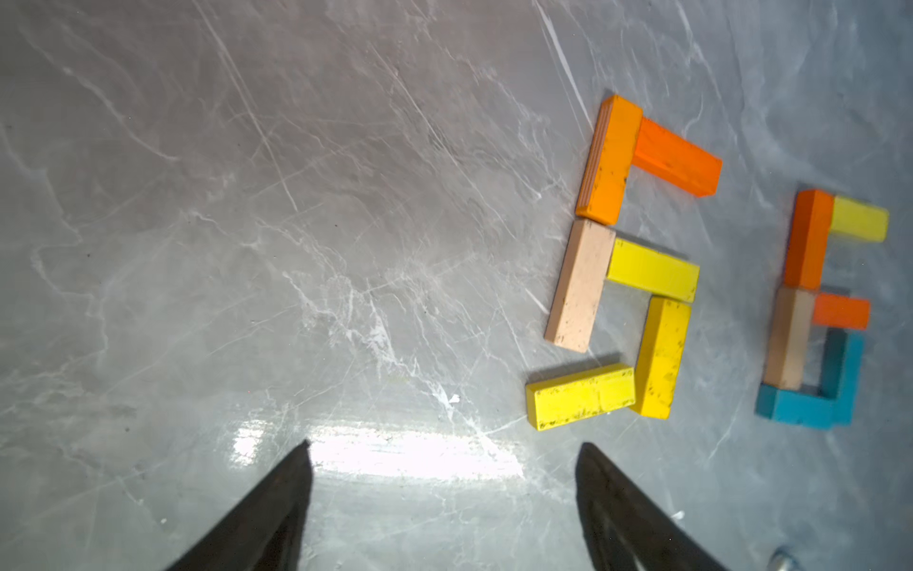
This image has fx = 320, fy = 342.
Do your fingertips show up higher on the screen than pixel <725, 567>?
Yes.

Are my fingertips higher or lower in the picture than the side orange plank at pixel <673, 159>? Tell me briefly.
In the picture, the fingertips appear lower than the side orange plank at pixel <673, 159>.

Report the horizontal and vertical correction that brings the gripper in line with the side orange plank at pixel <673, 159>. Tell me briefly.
Roughly 18.1 cm to the right and 5.4 cm up.

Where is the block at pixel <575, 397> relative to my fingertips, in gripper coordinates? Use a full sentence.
Go 9.6 cm to the right, 9.2 cm down and 11.3 cm forward.

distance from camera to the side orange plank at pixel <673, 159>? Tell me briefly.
25.4 cm.

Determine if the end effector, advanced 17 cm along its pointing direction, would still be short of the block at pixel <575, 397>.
No.

